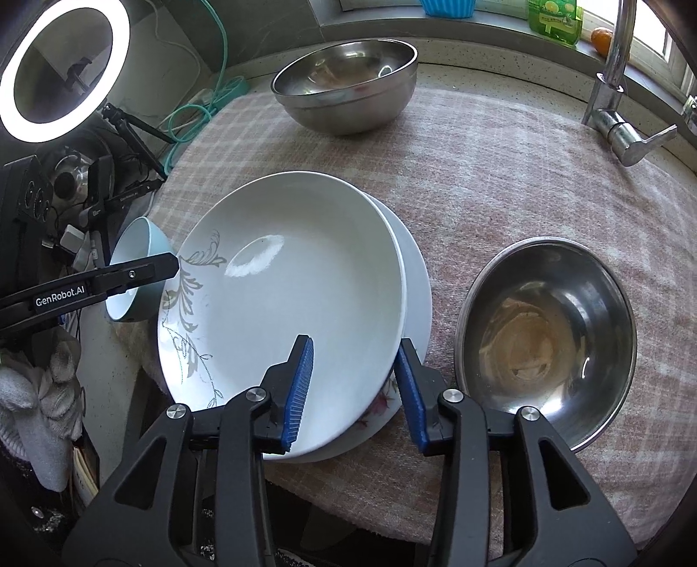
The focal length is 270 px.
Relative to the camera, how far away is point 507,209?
0.176 meters

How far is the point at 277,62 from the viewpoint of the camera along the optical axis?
0.415 meters

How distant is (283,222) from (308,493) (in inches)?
7.81

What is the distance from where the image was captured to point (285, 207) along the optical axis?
0.588ft

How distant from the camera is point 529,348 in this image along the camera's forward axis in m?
0.134

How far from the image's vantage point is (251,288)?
0.184 metres

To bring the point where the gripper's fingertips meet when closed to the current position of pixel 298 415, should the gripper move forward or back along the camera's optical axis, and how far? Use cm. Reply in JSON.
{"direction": "back", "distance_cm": 4.9}

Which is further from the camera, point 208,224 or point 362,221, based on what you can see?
point 208,224

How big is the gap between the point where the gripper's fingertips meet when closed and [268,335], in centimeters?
6.7

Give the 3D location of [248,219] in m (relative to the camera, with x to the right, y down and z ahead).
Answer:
(-0.076, -0.044, 0.189)

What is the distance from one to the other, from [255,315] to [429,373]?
0.128m

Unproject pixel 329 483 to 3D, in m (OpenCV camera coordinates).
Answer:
(-0.013, 0.142, 0.145)

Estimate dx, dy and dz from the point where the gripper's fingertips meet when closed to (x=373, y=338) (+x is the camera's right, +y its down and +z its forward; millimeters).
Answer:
(11, -5, 6)

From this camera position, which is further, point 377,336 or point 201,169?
point 201,169

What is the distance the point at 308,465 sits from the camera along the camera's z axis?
153 millimetres

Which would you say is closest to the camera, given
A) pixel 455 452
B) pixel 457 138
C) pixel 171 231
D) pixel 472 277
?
pixel 455 452

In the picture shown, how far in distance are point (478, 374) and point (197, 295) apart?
0.204m

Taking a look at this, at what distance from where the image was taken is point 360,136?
24.1 centimetres

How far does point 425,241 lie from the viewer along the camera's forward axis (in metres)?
0.186

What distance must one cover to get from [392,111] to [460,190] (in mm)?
94

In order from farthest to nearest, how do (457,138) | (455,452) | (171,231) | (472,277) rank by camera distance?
1. (171,231)
2. (457,138)
3. (472,277)
4. (455,452)

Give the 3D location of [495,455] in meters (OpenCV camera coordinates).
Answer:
(0.093, 0.114, 0.125)

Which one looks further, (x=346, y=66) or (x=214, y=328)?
(x=346, y=66)

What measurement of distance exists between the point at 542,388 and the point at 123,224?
0.645 meters

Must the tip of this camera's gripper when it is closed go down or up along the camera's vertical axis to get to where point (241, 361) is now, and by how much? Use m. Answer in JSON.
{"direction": "down", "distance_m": 0.021}

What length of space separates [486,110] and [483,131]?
44 millimetres

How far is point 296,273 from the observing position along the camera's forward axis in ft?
0.577
